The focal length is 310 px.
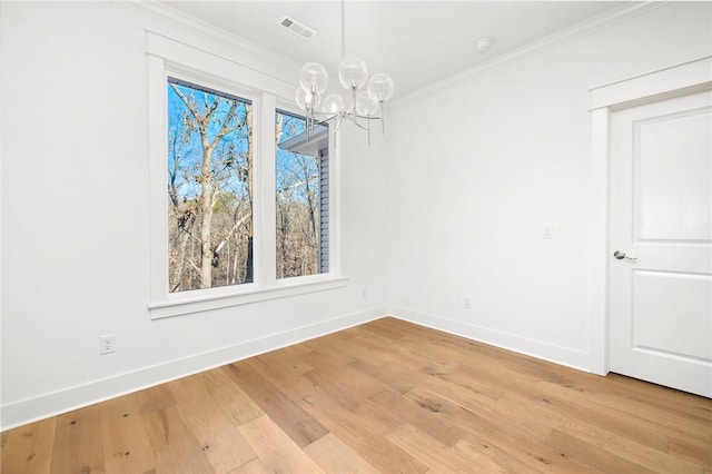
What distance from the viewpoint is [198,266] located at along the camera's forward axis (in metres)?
2.64

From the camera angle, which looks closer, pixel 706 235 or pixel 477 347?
pixel 706 235

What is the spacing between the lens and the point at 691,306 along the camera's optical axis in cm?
214

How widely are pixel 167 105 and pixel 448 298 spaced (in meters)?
3.24

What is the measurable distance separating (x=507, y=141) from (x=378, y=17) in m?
1.60

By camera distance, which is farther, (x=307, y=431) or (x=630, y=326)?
(x=630, y=326)

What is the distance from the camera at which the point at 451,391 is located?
7.18 ft

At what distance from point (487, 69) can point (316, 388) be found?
329cm

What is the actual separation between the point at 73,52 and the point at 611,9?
12.3 feet

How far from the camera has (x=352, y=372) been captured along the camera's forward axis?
8.15 ft

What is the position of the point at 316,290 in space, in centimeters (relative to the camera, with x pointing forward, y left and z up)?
(329, 42, -58)

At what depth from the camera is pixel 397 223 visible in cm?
396

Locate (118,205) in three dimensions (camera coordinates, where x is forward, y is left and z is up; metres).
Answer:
(2.15, 1.67, 0.22)

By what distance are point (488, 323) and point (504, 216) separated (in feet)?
3.55

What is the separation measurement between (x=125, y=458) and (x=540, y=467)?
2061 mm

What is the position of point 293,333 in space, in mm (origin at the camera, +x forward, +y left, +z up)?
(3062, 628, -962)

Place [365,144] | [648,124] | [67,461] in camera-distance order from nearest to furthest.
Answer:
[67,461]
[648,124]
[365,144]

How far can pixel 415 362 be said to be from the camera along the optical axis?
105 inches

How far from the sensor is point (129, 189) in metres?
2.19

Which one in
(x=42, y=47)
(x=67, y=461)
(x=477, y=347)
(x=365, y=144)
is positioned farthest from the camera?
(x=365, y=144)

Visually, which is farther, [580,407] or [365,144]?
[365,144]

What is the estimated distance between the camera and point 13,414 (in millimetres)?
1807

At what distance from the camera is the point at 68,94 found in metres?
1.97
